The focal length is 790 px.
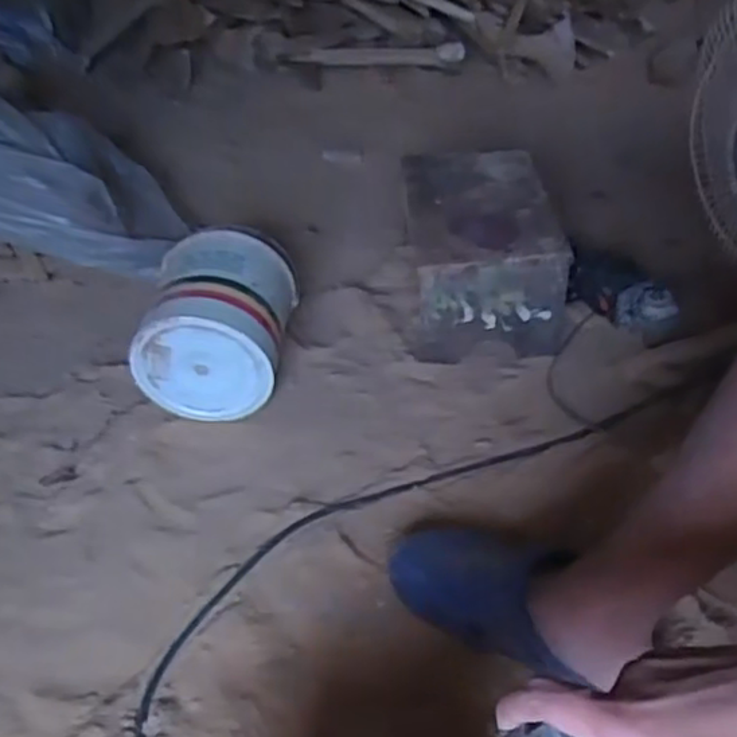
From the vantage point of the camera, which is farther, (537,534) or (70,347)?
(70,347)

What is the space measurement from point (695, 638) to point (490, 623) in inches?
8.33

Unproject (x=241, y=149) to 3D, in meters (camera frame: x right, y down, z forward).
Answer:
(-0.249, -0.428, 1.543)

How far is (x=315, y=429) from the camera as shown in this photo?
1011 mm

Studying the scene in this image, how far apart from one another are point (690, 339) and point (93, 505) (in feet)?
2.57

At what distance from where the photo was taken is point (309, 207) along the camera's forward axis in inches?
53.53

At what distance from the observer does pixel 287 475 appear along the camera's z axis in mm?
944

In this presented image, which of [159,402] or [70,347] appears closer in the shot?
[159,402]

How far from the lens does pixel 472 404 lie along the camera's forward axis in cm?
102.6

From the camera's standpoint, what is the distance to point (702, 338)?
104.9cm

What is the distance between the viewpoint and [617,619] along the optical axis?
0.65 meters

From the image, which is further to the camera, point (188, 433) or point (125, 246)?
point (125, 246)

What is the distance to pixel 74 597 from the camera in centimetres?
81.7

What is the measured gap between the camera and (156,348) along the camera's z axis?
37.61 inches

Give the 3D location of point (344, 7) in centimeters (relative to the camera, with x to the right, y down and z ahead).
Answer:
(-4.9, -74.6, 162.9)

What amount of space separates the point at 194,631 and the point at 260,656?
73 millimetres

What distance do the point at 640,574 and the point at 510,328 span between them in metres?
0.49

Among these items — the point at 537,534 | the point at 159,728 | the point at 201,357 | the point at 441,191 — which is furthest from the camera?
the point at 441,191

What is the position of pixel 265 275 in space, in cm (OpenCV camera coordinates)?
(-13.3, -12.0, 101.6)

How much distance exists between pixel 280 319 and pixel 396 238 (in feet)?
1.12

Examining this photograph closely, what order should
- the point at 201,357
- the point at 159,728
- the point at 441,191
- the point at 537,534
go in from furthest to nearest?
the point at 441,191 > the point at 201,357 > the point at 537,534 > the point at 159,728

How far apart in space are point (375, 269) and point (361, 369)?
0.741 ft

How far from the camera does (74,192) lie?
3.791ft
